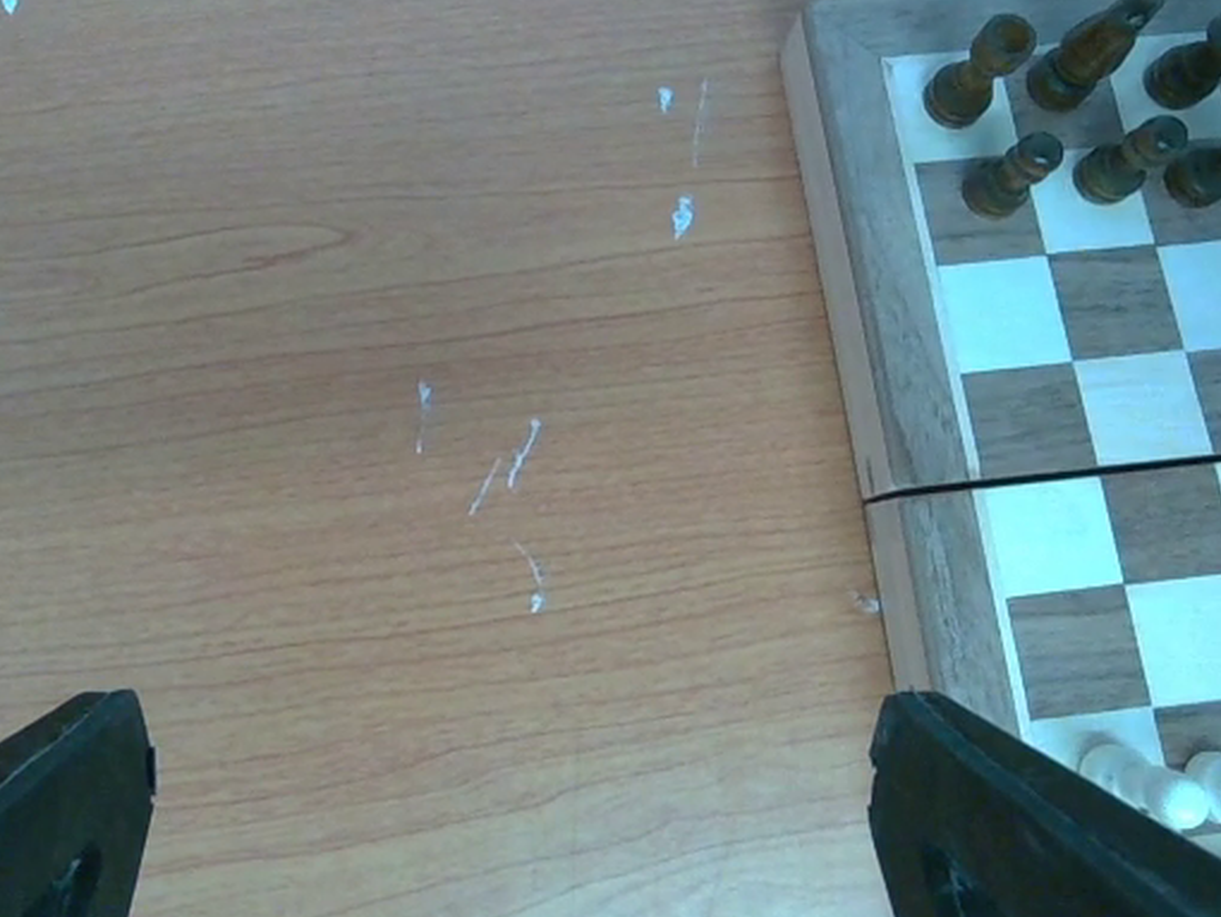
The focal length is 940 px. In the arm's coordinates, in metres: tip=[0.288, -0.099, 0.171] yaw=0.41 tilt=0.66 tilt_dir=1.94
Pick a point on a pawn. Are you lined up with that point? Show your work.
Pawn: at (994, 190)
Where the gripper would land, going straight down: (496, 673)
Gap right in the image ≈ 0.130 m
Gap up in the image ≈ 0.122 m
Image right, in the arm's axes = (cos(yaw), sin(yaw)) = (cos(0.41), sin(0.41)) = (0.917, 0.399)
Image up, in the arm's axes = (-sin(yaw), cos(yaw)) = (-0.399, 0.917)
Move = gap right × image right + gap up × image up = 0.130 × (0.917, 0.399) + 0.122 × (-0.399, 0.917) = (0.071, 0.164) m
Goal = tip + move = (0.288, -0.099) + (0.071, 0.164) = (0.359, 0.065) m
Length of the move = √(0.071² + 0.164²) = 0.179 m
Lined up (within 0.02 m)? 0.179 ≥ 0.02, so no
